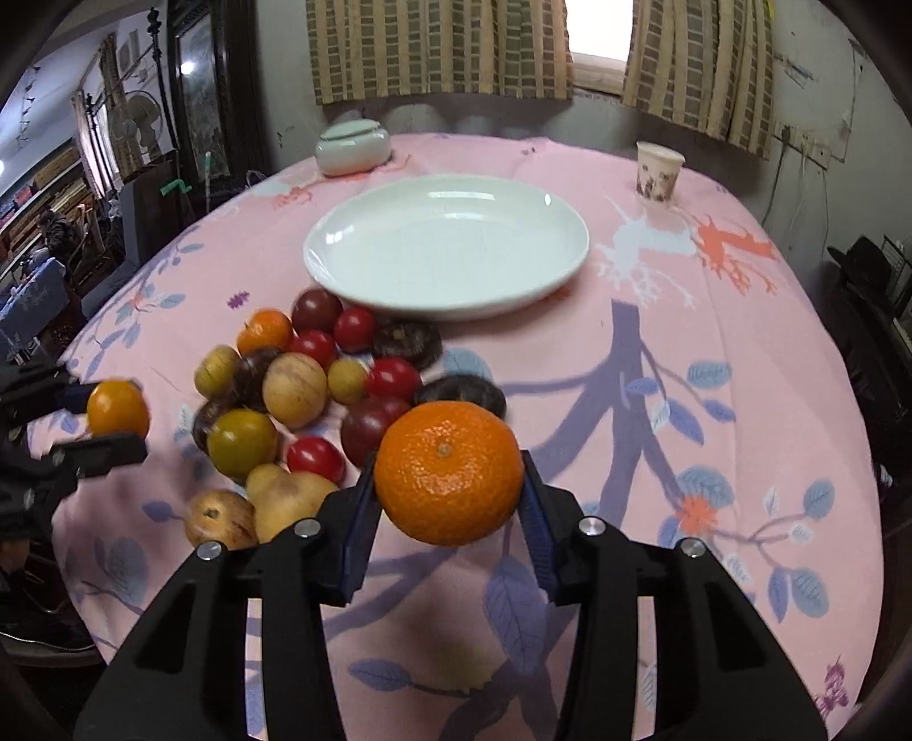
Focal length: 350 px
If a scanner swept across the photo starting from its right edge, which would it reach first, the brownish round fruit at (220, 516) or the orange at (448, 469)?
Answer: the orange
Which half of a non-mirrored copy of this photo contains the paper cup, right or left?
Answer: right
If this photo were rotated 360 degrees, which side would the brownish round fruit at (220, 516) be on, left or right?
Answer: left
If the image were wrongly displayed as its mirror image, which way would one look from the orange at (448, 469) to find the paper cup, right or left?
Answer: left
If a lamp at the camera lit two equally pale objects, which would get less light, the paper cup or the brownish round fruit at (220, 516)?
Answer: the paper cup
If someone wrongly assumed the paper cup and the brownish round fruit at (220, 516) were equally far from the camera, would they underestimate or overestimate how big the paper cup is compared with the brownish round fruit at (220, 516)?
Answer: underestimate
